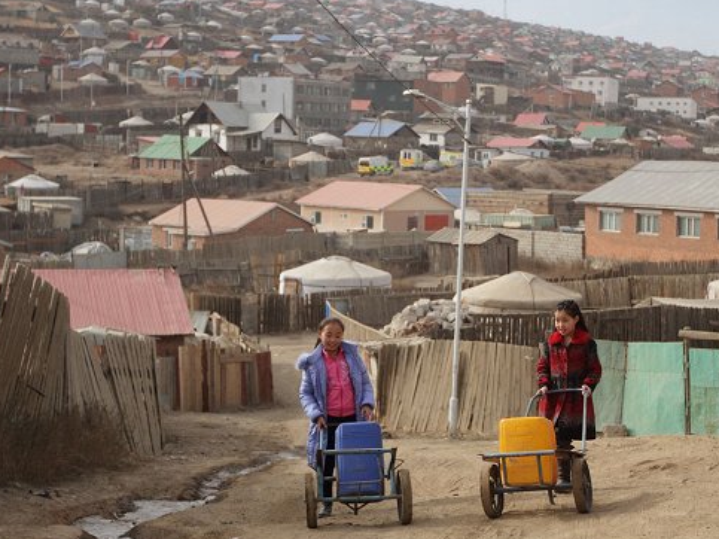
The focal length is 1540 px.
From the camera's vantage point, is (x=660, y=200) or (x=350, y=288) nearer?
(x=350, y=288)

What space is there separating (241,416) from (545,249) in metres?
34.3

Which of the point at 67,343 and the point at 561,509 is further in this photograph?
the point at 67,343

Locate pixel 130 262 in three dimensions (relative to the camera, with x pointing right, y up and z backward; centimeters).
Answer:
(-768, 22, -5173)

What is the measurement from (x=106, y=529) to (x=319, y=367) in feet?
8.43

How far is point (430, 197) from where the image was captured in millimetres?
67872

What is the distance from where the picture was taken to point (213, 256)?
2065 inches

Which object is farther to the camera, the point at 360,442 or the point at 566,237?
the point at 566,237

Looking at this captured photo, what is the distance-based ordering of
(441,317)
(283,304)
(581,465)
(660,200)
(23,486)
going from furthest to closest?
(660,200)
(283,304)
(441,317)
(23,486)
(581,465)

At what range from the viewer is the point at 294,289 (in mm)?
45175

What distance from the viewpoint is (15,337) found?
14757 mm

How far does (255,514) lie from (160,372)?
41.5 feet

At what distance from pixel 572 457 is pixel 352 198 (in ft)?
190

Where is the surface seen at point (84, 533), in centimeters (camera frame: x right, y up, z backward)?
(-216, -208, -1215)

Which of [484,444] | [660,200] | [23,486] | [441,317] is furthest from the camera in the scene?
[660,200]

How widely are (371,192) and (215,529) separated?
2250 inches

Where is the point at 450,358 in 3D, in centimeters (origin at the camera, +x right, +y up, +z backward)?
(125, -122, -2111)

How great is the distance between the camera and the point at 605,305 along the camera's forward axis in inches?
1444

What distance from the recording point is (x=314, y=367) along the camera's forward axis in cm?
1199

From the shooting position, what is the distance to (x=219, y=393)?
1048 inches

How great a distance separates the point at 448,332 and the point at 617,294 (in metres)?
9.81

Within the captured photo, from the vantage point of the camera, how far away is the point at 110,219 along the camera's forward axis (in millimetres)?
76292

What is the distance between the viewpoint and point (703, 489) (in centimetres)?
1160
